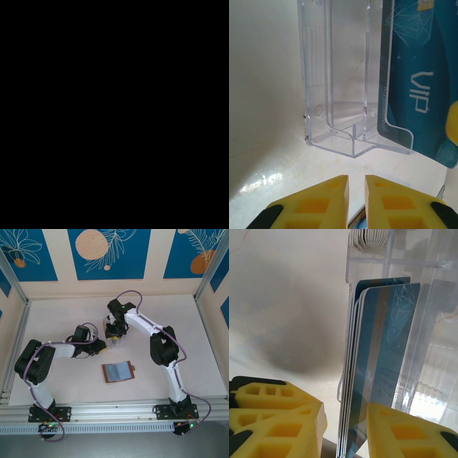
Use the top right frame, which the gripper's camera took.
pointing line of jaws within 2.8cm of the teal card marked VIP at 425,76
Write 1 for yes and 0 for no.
0

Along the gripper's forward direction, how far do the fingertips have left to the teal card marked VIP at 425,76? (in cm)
About 2.3cm.

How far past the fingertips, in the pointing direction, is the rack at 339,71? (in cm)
I'd say 5.4cm.

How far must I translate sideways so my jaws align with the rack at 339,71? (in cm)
It's 1.1cm left.

